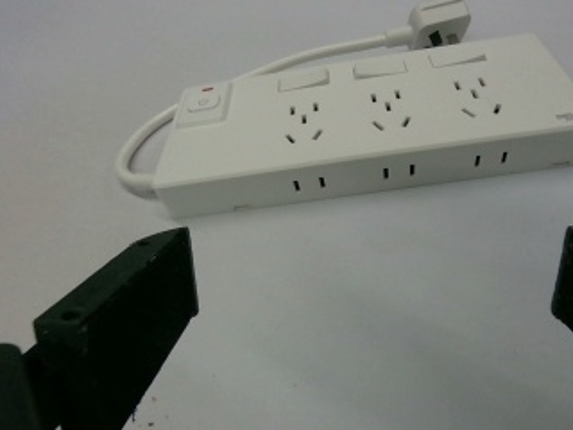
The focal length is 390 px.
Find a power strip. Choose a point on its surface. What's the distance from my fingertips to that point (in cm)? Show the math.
Where the fingertips would meet: pixel (368, 237), depth: about 11.2 cm
Power strip: pixel (380, 117), depth: about 19.5 cm
Forward = object depth - fingertip depth = 19.5 - 11.2 = 8.3 cm
Right of the fingertips: about 1.3 cm
Down from the fingertips: about -5.5 cm
Straight-line distance = sqrt(forward^2 + right^2 + down^2) = sqrt(8.3^2 + 1.3^2 + (-5.5)^2) = 10.0 cm
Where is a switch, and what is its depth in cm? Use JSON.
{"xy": [203, 101], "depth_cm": 22.3}
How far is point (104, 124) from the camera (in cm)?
27.2
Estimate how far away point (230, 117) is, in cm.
21.3
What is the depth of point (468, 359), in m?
0.14
